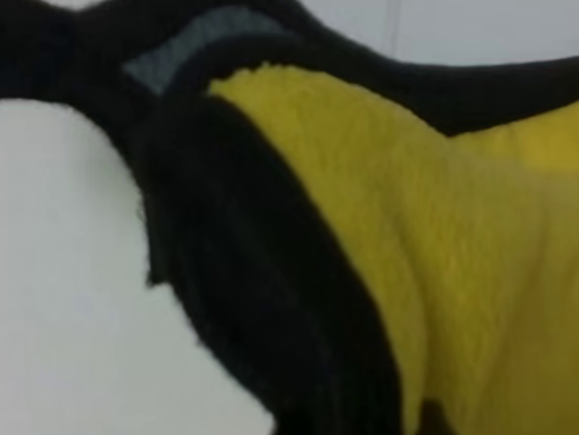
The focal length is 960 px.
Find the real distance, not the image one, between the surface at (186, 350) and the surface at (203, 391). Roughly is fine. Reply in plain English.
The distance from the surface at (186, 350) to the surface at (203, 391) is 1 cm.
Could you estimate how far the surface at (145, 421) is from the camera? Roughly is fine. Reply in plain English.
From where the picture was taken, the surface at (145, 421) is about 22 cm away.
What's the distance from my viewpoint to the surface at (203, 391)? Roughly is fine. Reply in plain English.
The z-distance from the camera to the surface at (203, 391) is 23 cm.
